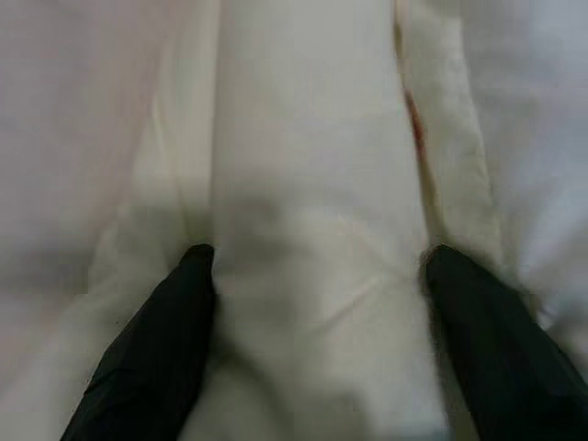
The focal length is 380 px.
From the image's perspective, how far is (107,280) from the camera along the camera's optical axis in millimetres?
95

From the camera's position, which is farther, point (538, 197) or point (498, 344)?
point (538, 197)

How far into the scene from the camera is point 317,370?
78 millimetres

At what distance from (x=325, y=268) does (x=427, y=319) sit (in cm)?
2.5

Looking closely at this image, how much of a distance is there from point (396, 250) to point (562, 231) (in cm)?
4.0

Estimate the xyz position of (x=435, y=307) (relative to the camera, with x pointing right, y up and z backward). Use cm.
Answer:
(3.0, -1.9, -8.2)

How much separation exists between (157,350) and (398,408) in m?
0.047

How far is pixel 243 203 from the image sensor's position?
9.1cm

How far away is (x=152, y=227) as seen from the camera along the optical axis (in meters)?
0.099

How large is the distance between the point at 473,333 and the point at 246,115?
7.1cm

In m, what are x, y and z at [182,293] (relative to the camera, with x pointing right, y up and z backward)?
(-0.024, -0.015, -0.076)

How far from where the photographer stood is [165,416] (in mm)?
66

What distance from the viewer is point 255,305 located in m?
0.085

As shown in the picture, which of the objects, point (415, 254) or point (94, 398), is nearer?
point (94, 398)

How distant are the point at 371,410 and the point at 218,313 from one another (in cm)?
3.8

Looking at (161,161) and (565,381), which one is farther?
(161,161)

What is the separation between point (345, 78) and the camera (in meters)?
0.099

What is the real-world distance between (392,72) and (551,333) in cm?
7.3

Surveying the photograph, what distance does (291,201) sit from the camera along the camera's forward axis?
8.5 centimetres

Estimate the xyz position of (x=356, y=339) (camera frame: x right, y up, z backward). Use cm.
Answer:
(1.2, -2.5, -7.8)

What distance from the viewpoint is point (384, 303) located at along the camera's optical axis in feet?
0.272
